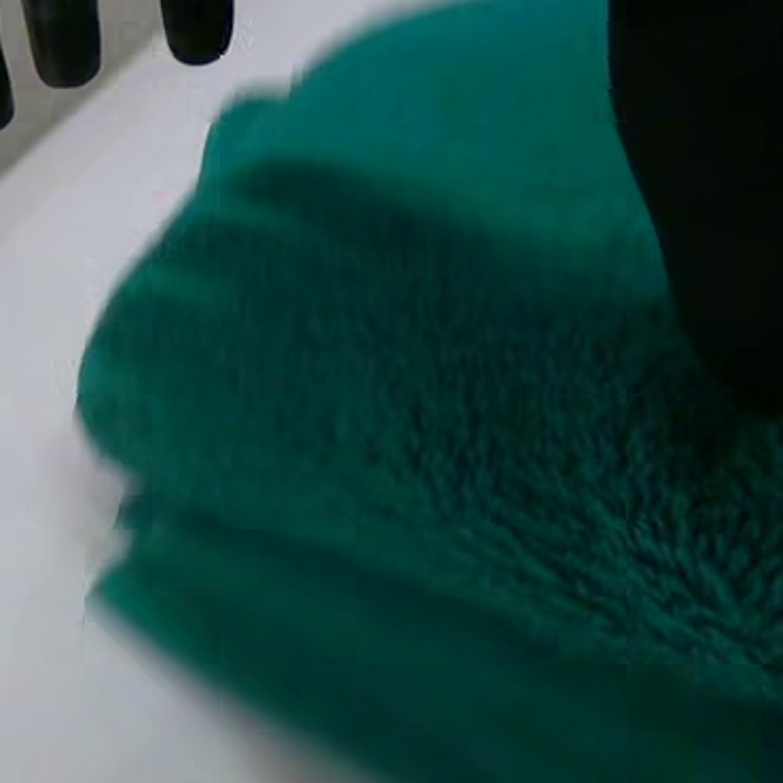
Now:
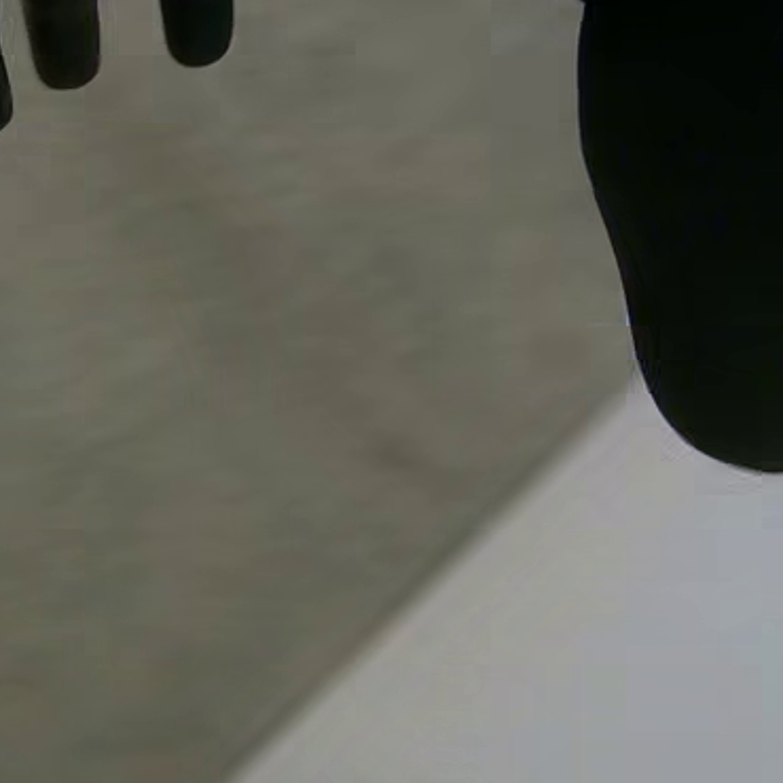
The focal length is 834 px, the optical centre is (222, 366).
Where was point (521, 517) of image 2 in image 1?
[46, 160]
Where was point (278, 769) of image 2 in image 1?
out of view
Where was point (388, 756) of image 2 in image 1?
out of view
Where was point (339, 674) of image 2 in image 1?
out of view
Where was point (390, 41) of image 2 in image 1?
out of view
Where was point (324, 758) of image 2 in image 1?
out of view
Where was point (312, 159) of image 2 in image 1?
out of view
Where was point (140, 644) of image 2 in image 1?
out of view
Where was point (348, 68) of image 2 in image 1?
out of view
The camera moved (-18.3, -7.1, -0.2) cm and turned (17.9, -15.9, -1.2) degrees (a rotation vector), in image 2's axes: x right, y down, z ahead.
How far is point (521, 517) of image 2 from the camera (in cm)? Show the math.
Match in image 1: (46, 160)
Lens distortion: small
With the camera's turn undone = (46, 160) rotated by (-17.9, 15.9, 1.2) degrees = (285, 427)
Disparity in x = 285 - 521 = -236 px
Pixels from centre = 285 - 222 = 63 px
Depth = (focal length * move right - pixels from centre * move ahead) / disparity = (834 * (-18.3) - 63 * (-0.2)) / (-236) = (-15262.2 - (-12.6)) / (-236) = -15249.6 / (-236) = 64.6 cm
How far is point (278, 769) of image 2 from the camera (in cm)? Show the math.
Match in image 1: out of view, so can't triangulate
Depth by eye ≈ 56.7 cm
